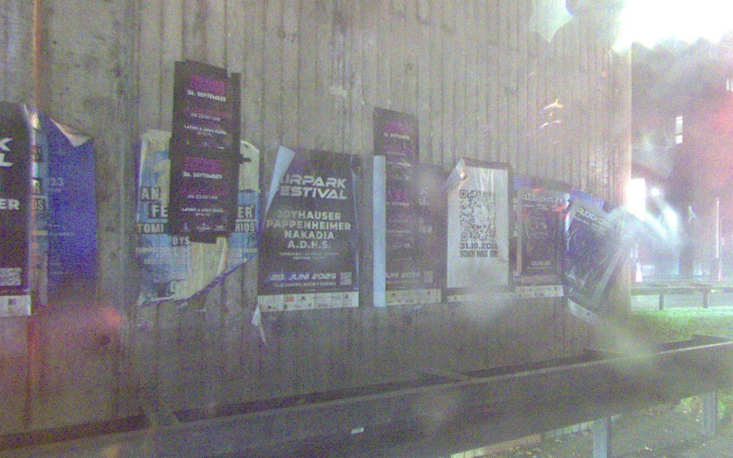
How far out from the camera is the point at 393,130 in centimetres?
317

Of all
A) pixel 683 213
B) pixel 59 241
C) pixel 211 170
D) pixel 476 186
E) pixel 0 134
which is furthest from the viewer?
pixel 683 213

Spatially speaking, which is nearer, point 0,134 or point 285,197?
point 0,134

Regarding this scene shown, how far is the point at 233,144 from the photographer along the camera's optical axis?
264 centimetres

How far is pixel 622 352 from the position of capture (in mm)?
6832

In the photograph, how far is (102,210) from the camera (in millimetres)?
2373

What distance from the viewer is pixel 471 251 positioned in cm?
346

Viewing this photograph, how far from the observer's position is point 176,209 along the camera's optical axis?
2481 millimetres

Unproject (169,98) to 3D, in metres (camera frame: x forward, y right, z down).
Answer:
(2.47, -0.92, -0.58)

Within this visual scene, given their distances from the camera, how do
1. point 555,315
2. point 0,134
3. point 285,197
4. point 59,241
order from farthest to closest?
point 555,315, point 285,197, point 59,241, point 0,134

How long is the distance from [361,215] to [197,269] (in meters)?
0.96

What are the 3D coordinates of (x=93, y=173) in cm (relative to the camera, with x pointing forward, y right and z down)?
(237, -122, -24)

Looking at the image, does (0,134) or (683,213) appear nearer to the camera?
(0,134)

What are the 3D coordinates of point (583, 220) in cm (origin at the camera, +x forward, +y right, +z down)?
(386, 161, -6)

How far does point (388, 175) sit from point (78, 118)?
5.35 ft

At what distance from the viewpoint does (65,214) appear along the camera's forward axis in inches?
91.2

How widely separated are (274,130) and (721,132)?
52813mm

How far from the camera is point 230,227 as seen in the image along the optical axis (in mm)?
2618

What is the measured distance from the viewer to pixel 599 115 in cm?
424

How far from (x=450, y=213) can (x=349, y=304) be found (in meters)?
0.94

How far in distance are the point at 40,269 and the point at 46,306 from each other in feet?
0.50

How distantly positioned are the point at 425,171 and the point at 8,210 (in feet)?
7.10

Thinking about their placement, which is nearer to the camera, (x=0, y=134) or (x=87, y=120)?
(x=0, y=134)
